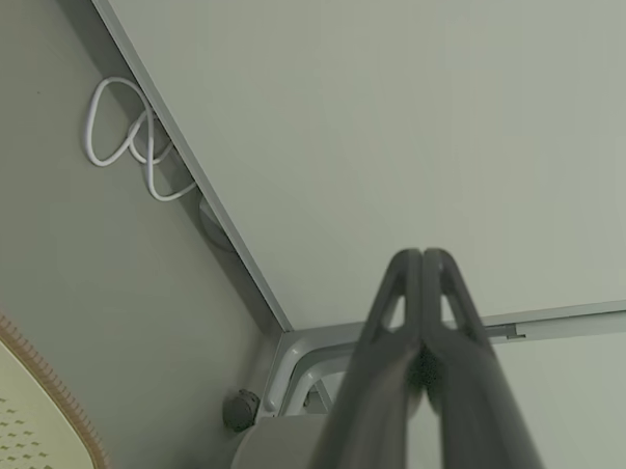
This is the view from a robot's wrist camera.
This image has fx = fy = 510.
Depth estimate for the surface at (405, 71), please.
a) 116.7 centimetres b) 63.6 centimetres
b
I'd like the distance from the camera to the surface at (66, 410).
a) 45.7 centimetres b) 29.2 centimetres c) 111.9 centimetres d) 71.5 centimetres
a
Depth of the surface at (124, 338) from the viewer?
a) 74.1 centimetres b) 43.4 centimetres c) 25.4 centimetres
a
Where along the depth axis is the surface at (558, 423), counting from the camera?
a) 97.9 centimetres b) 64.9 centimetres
a
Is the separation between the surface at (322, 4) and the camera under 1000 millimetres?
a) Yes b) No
a
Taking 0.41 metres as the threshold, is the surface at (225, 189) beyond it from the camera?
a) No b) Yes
b
